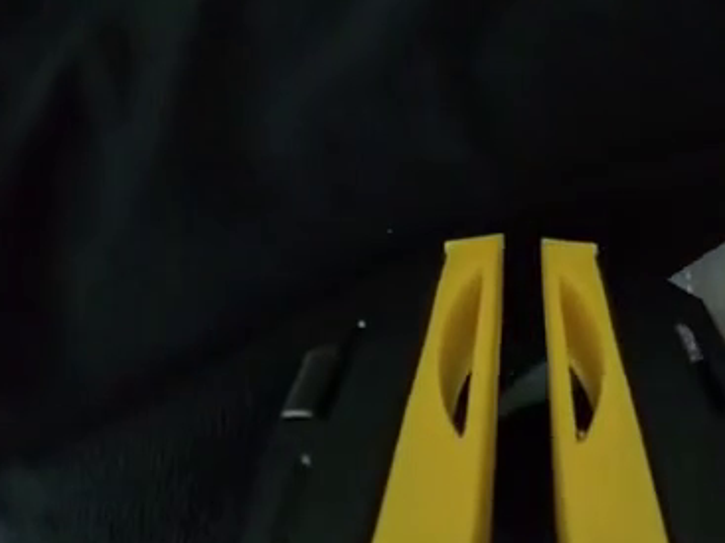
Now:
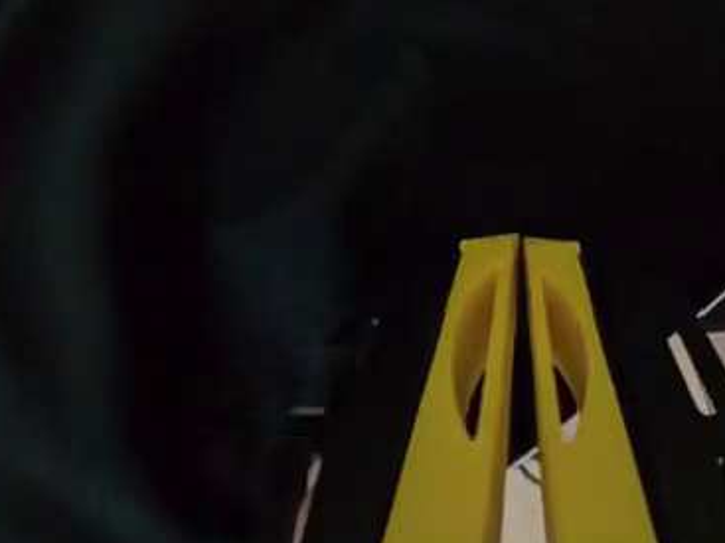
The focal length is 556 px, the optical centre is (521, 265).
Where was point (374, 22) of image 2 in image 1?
out of view
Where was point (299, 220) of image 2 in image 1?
out of view
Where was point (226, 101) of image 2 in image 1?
out of view
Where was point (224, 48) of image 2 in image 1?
out of view
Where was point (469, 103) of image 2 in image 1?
out of view
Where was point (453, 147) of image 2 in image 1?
out of view
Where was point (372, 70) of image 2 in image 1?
out of view
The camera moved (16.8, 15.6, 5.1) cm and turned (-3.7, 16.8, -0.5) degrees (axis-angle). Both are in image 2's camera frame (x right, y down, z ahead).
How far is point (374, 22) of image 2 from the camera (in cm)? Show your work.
Match in image 1: out of view, so can't triangulate
Estimated depth: about 20.6 cm
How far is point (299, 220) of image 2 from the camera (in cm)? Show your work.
Match in image 1: out of view, so can't triangulate
Estimated depth: about 18.7 cm
